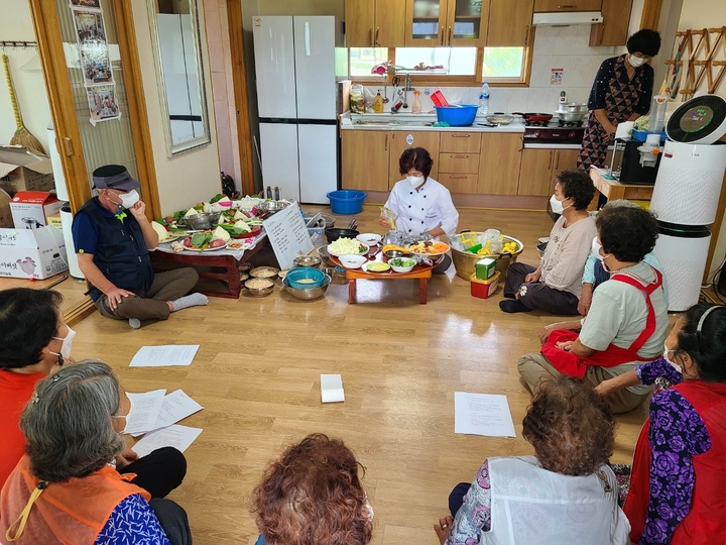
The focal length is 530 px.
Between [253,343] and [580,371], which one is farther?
[253,343]

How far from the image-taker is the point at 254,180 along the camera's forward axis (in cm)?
613

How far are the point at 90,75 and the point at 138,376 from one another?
1869 mm

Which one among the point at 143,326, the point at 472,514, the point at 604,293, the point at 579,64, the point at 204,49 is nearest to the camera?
the point at 472,514

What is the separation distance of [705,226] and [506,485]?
9.32ft

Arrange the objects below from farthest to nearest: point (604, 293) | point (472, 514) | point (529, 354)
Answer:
point (529, 354) > point (604, 293) > point (472, 514)

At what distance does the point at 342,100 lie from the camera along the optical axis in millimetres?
5949

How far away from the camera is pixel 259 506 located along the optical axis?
1.00 meters

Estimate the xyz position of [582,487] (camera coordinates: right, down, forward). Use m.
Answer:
(0.52, 0.51, 1.26)

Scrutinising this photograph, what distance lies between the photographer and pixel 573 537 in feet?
4.13

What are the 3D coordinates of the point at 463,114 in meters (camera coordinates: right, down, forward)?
(1.06, -1.66, 5.61)

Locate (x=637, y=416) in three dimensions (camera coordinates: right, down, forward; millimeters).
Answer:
(1303, 681, 2521)

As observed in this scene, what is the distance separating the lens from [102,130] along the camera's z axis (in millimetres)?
3406

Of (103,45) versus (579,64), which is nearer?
(103,45)

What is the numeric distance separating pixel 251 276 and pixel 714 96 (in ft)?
10.4

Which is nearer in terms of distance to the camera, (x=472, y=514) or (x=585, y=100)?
(x=472, y=514)

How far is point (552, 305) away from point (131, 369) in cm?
250

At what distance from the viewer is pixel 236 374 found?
282 cm

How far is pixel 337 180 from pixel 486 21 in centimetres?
227

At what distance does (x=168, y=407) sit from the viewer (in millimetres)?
2527

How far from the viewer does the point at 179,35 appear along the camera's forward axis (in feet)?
14.0

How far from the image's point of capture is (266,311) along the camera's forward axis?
3.53 m

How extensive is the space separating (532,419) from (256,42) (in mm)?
5208
